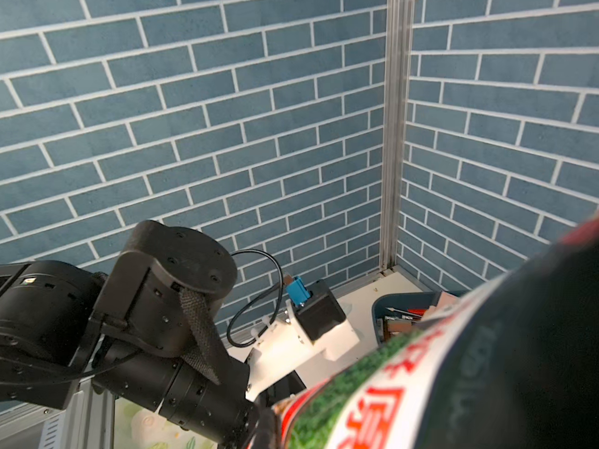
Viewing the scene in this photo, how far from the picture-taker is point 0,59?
1.227 feet

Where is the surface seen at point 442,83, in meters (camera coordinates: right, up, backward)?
(0.253, 0.234, -0.597)

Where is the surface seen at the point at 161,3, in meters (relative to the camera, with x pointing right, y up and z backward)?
(-0.195, 0.287, -0.436)

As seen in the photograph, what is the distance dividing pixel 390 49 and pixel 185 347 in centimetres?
63.5

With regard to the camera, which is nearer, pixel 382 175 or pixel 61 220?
pixel 61 220

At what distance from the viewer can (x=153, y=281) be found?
0.573 feet

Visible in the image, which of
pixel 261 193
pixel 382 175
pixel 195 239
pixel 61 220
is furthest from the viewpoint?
pixel 382 175

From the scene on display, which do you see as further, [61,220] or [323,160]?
[323,160]

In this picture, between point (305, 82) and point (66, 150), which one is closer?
point (66, 150)

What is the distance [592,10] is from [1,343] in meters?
0.625

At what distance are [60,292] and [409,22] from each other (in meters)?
0.676

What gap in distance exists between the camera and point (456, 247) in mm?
670

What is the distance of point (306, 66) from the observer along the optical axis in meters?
0.570

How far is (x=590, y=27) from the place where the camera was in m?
0.405

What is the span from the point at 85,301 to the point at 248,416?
0.444ft

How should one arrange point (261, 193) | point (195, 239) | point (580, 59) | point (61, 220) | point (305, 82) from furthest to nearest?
point (261, 193)
point (305, 82)
point (61, 220)
point (580, 59)
point (195, 239)

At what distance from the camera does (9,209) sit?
43.4 cm

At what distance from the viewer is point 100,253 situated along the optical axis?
521 mm

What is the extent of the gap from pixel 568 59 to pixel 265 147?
1.429 feet

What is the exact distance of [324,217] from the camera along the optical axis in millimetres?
726

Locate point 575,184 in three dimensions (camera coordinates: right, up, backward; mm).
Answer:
(371, 50, -459)

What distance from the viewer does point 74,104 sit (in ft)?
1.401

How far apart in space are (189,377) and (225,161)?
1.383 feet
